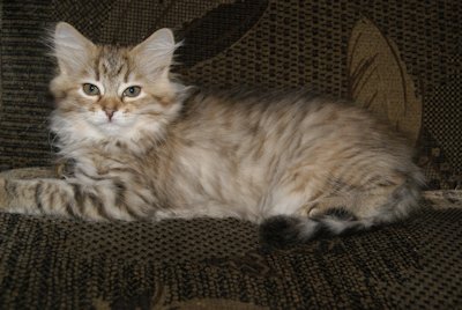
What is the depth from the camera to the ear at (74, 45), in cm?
69.5
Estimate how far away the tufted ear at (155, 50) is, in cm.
69.5
